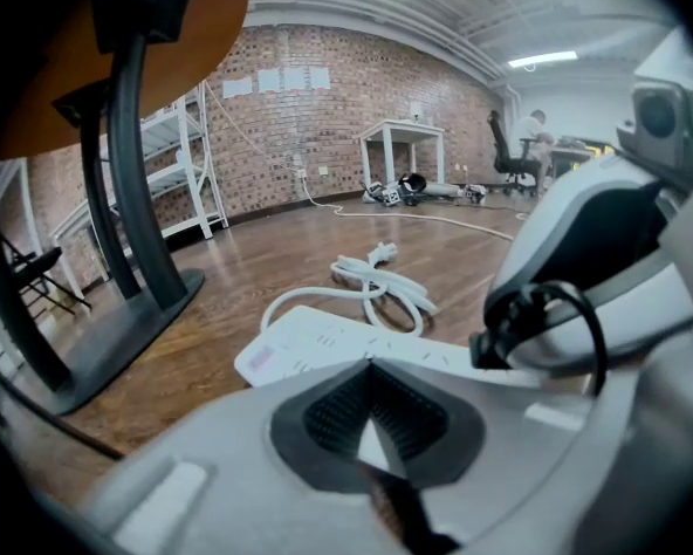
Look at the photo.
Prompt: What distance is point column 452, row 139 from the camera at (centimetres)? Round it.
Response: about 196 cm

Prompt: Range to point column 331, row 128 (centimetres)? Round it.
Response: about 148 cm

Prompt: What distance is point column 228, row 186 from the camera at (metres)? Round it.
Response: about 1.39 m

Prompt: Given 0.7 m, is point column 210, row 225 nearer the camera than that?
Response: no

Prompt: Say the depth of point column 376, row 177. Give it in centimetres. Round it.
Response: about 189 cm

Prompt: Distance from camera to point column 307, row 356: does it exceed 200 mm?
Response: no

